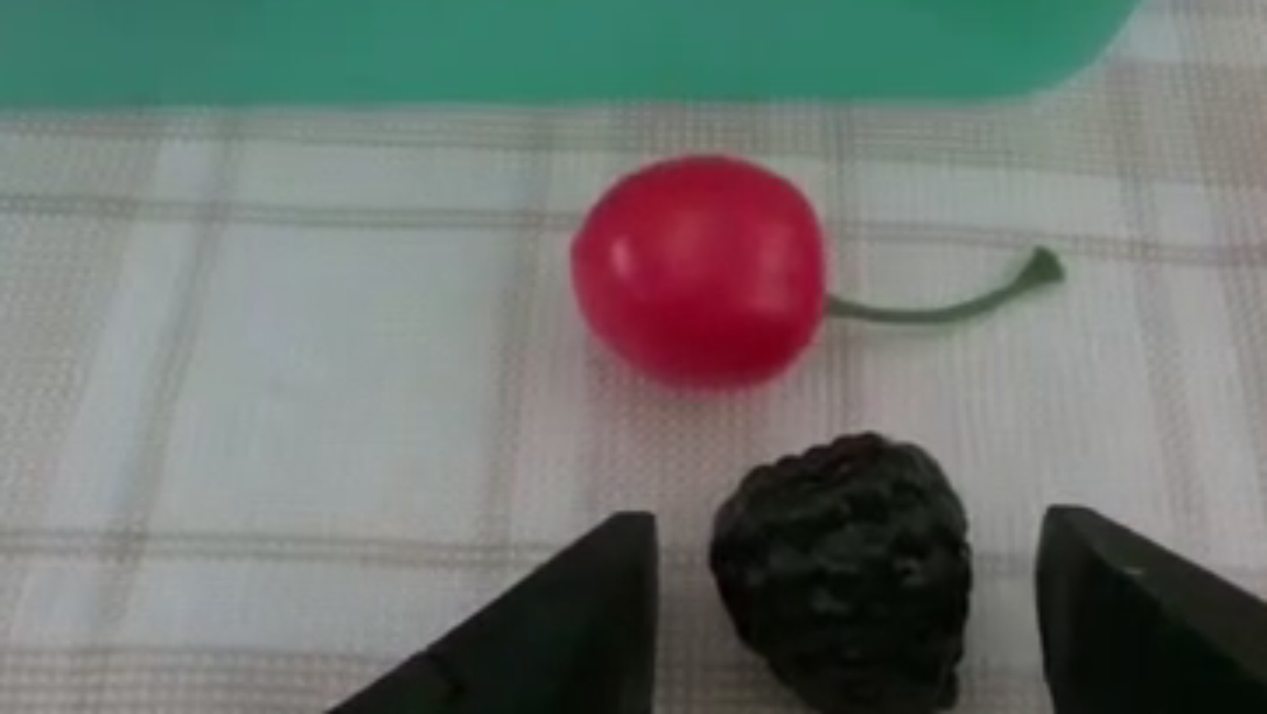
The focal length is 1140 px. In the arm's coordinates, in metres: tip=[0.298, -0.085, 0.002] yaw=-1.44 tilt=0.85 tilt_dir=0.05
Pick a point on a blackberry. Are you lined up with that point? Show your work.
Blackberry: at (841, 582)
Going straight down, the gripper lands at: (825, 570)
Gap right in the picture ~ -0.001 m
Gap up in the picture ~ -0.005 m
Picture right, in the arm's axes = (cos(yaw), sin(yaw)) = (cos(-1.44), sin(-1.44)) = (0.130, -0.991)
Picture up, in the arm's axes = (-sin(yaw), cos(yaw)) = (0.991, 0.130)
Move = gap right * picture right + gap up * picture up = -0.001 * (0.130, -0.991) + (-0.005) * (0.991, 0.130) = (-0.005, 0.000) m
New position = tip + move = (0.298, -0.085) + (-0.005, 0.000) = (0.293, -0.085) m
Distance to move = sqrt((-0.005)**2 + 0.000**2) = 0.005 m
Lined up (within 0.02 m)? 0.005 < 0.02, so yes
